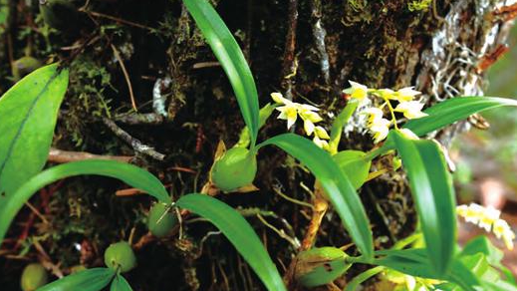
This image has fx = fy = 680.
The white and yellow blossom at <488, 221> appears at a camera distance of 33.9 cm.
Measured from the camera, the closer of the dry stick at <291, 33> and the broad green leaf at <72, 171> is the broad green leaf.
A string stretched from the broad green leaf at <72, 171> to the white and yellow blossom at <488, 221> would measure 20.0 cm.
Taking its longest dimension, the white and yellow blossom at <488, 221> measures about 3.2 cm.
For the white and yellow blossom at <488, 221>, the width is 1.1 cm.
